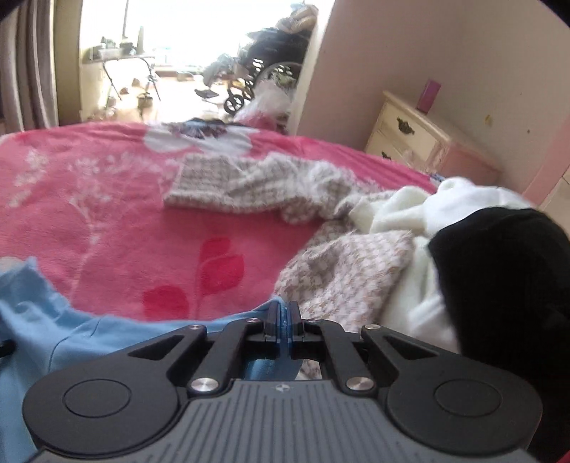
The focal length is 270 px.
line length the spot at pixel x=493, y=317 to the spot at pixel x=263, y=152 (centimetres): 39.9
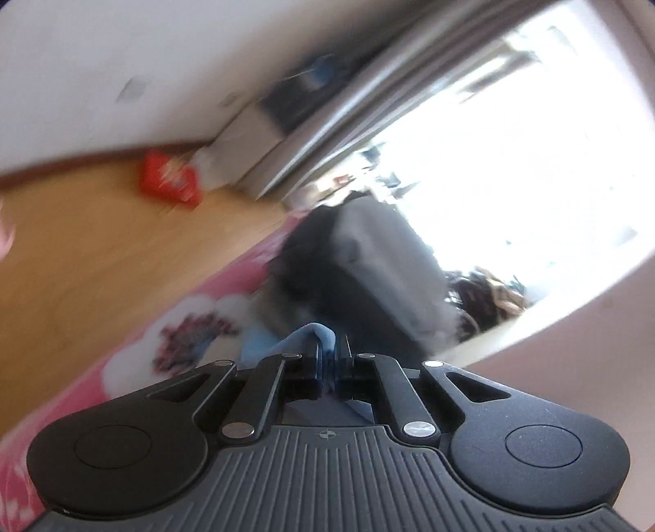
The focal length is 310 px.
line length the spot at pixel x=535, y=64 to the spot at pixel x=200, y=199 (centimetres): 258.8
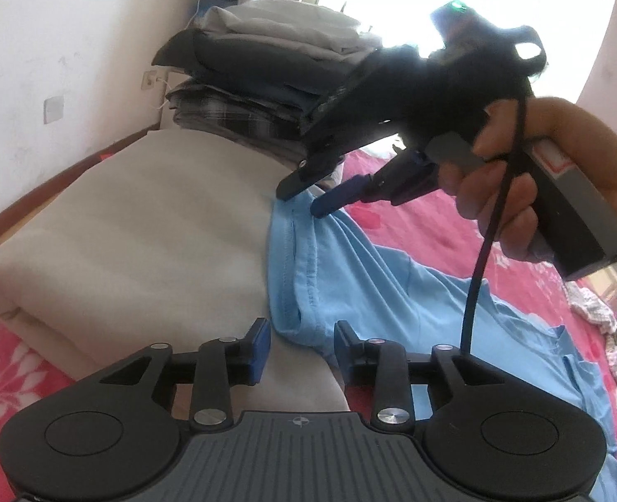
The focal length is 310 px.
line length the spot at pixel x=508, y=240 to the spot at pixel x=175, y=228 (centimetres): 19.4
